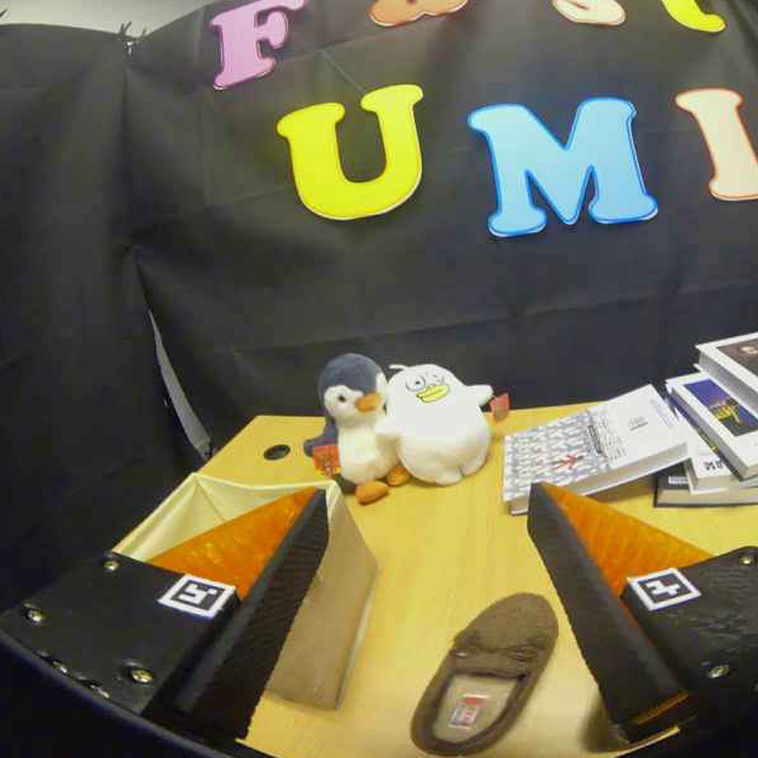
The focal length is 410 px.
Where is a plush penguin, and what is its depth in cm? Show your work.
Location: (435, 423)
Endpoints: (386, 411), (490, 439)
Span in pixels = √((490 - 386)² + (439 - 411)²) = 108 px
Actual span ≈ 15.6 cm
Distance from the camera = focal length × actual span / span in pixels = 410 × 15.6 / 108 = 59.2 cm
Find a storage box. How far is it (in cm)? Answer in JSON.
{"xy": [205, 502], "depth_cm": 39.3}
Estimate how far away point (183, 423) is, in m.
1.026
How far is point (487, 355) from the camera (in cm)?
87.0
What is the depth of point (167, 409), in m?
0.970
